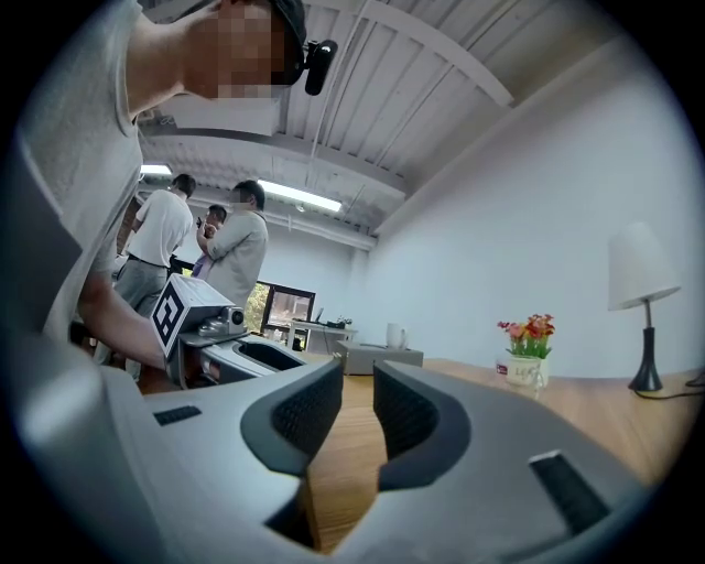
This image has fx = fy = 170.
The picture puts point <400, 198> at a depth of 2.31 m.
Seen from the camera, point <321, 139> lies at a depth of 1.76 m.
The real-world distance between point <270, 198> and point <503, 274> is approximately 3.70 m.
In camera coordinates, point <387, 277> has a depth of 2.51 m.
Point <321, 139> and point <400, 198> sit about 1.39 m from each other.
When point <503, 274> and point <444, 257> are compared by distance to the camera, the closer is point <503, 274>.
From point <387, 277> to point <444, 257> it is 1.11 m.
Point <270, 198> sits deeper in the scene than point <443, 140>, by 1.43 m.
